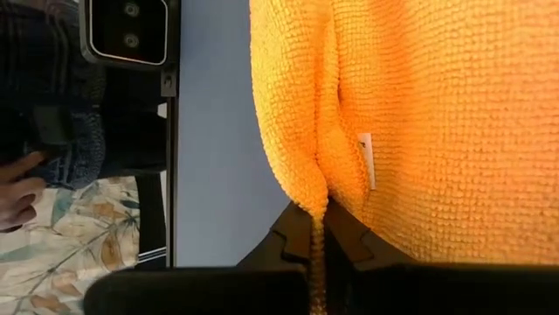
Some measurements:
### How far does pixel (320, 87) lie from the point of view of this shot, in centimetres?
Roughly 10.0 centimetres from the viewpoint.

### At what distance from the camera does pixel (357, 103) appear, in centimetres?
Roughly 10.2 centimetres.

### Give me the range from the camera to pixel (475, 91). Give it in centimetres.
Pixel (475, 91) sits about 7.8 centimetres away.

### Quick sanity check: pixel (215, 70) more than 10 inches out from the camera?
no

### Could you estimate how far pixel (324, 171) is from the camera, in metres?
Close to 0.097 metres.

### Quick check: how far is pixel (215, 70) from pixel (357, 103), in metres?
Straight line: 0.100 metres.

